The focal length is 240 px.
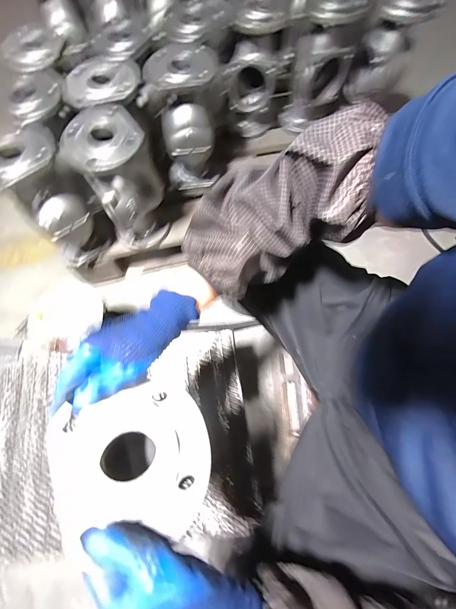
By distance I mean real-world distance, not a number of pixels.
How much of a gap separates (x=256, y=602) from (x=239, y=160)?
102.9 centimetres

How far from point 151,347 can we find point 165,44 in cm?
73.8

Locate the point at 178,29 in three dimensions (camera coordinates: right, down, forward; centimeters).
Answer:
(-12.0, -63.6, 61.4)

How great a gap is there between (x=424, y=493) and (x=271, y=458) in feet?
1.650

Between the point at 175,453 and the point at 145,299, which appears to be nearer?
the point at 175,453

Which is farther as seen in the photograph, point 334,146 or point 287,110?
point 287,110

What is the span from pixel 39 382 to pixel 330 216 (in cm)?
63.6

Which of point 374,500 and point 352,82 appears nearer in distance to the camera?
point 374,500

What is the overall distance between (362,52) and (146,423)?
1091 millimetres

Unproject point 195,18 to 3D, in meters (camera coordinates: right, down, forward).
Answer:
(-0.083, -0.688, 0.642)

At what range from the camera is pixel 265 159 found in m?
0.899

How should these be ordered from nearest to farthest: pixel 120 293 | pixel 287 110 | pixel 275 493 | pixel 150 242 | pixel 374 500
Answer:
pixel 374 500 < pixel 275 493 < pixel 150 242 < pixel 120 293 < pixel 287 110

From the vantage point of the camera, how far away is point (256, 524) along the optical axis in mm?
402

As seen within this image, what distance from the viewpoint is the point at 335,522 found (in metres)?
0.264

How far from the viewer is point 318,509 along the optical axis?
293mm

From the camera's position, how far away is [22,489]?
16.41 inches

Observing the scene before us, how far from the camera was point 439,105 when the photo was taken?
6.41 inches

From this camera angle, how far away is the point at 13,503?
0.407 metres

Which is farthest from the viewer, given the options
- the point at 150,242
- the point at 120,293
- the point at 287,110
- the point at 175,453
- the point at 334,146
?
the point at 287,110

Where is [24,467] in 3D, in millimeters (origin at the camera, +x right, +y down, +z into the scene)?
(-415, 334, 432)

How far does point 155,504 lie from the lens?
7.82 inches

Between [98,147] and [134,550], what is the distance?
2.004 feet

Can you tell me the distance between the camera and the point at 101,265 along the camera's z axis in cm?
71.9
